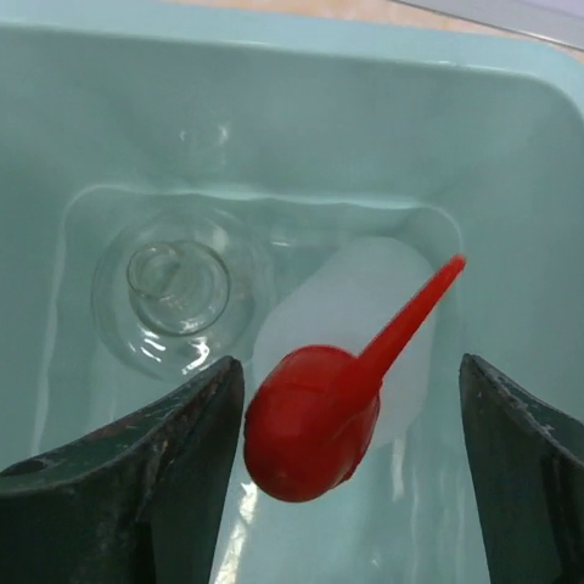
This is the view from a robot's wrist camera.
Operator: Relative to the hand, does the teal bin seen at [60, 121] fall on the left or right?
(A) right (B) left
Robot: (B) left
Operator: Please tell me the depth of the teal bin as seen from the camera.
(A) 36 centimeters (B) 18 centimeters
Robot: (B) 18 centimeters
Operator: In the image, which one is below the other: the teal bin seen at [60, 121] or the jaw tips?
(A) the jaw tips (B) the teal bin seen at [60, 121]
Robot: (A) the jaw tips
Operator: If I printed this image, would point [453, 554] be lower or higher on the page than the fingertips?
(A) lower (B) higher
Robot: (A) lower
